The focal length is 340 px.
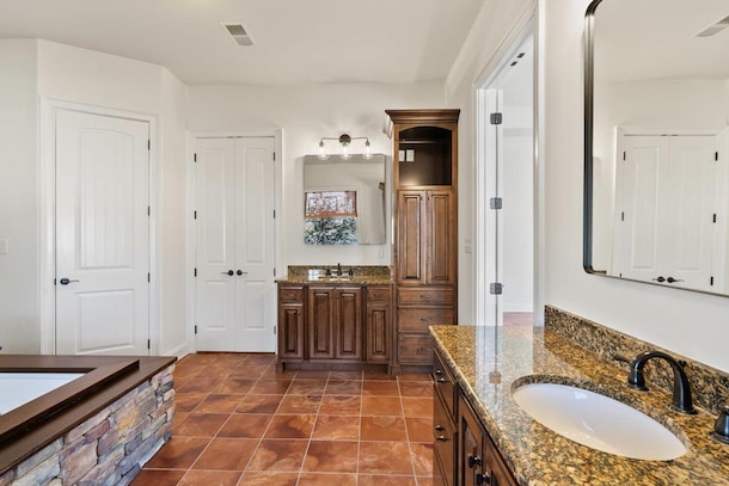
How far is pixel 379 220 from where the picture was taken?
12.4 feet

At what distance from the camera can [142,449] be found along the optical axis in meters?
1.98

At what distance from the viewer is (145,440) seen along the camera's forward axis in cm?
199

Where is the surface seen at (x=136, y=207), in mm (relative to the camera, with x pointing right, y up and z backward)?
(-2244, 355, -3336)

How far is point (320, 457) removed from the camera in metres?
2.07

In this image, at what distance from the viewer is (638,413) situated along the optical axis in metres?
0.86

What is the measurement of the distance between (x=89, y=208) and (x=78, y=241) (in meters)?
0.32

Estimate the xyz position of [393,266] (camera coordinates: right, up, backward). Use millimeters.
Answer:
(277, -226, -3283)

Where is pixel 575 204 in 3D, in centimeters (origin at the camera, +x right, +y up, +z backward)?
(86, 16, -142)

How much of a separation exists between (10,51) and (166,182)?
1.53 m

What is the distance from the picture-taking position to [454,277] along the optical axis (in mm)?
3224

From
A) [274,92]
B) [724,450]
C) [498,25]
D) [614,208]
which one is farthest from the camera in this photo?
[274,92]

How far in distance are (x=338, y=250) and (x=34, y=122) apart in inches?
115

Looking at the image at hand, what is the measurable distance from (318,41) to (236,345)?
3.23 metres

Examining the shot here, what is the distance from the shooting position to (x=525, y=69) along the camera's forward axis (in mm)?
2997

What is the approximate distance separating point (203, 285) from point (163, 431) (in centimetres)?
192

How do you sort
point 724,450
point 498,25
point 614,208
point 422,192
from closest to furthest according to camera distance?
1. point 724,450
2. point 614,208
3. point 498,25
4. point 422,192

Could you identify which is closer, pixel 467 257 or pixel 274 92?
pixel 467 257

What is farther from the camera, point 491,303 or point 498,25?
point 491,303

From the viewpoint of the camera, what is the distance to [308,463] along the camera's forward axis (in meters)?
2.01

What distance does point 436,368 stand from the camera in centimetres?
147

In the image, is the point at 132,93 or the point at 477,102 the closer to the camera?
the point at 477,102

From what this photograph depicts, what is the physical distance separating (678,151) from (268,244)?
3.48m
